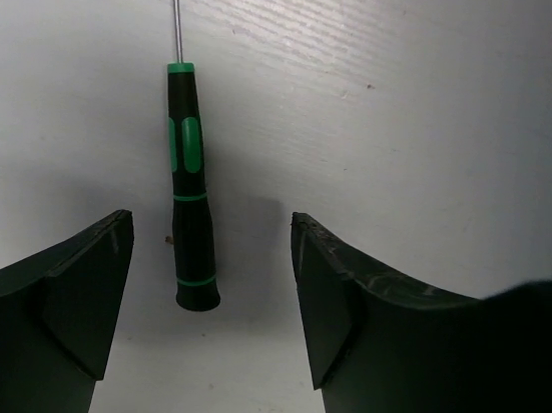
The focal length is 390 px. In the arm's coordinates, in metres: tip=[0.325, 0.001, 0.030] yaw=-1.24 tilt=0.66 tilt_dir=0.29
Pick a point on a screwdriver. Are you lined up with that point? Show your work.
Screwdriver: pixel (188, 184)
Going straight down, the gripper lands at: (209, 216)
Offset right in the image ≈ -0.008 m
Offset up in the image ≈ 0.014 m
Image right, in the arm's axes = (cos(yaw), sin(yaw)) = (cos(-1.24), sin(-1.24)) = (0.325, -0.946)
Image up, in the arm's axes = (-sin(yaw), cos(yaw)) = (0.946, 0.325)
Move = offset right * image right + offset up * image up = -0.008 * (0.325, -0.946) + 0.014 * (0.946, 0.325) = (0.011, 0.012) m
Goal = tip + move = (0.325, 0.001) + (0.011, 0.012) = (0.336, 0.013) m
Distance to move = sqrt(0.011^2 + 0.012^2) = 0.016 m
Lined up (within 0.02 m)? 0.016 < 0.02, so yes
